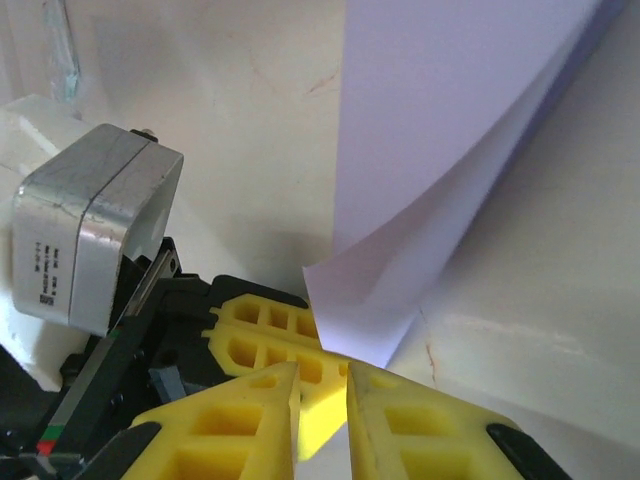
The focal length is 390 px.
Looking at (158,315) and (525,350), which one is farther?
(158,315)

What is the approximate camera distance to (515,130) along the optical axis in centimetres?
10.3

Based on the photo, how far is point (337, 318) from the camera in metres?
0.16

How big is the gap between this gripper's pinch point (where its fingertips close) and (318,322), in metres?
0.06

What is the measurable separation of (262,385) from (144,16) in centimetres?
26.2

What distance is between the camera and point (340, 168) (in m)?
0.15

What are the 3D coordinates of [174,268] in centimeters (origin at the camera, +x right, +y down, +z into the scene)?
(-6.5, 1.3, 17.7)

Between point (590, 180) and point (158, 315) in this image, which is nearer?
point (590, 180)

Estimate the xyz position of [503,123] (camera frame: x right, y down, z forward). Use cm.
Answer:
(5.0, -3.1, 10.4)

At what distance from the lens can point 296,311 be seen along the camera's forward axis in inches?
6.15

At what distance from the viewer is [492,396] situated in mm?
122

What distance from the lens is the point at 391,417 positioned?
7.1 centimetres

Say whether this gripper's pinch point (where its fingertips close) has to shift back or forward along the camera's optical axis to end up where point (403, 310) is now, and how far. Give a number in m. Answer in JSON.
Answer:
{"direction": "forward", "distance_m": 0.047}

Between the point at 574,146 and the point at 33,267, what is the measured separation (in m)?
0.13

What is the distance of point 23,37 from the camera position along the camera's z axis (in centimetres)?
52.6

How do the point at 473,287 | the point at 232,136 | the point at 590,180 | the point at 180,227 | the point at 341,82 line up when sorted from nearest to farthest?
the point at 590,180 < the point at 473,287 < the point at 341,82 < the point at 232,136 < the point at 180,227

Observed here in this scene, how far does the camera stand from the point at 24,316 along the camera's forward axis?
10.5 centimetres

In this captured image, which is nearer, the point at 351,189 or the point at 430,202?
the point at 430,202

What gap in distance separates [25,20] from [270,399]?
0.64m

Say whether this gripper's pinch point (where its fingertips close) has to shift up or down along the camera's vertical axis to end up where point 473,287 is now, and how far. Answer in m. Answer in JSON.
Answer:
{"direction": "up", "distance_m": 0.019}

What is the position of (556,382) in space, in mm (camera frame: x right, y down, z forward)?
(66, 39, 107)

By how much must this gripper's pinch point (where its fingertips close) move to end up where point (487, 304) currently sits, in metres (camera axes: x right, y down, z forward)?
(0.050, -0.014, 0.024)

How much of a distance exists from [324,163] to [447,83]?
0.06m

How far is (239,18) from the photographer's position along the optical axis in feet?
0.58

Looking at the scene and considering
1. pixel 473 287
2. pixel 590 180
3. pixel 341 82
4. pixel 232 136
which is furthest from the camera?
pixel 232 136

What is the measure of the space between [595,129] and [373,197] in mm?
69

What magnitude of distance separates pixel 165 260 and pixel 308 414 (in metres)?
0.09
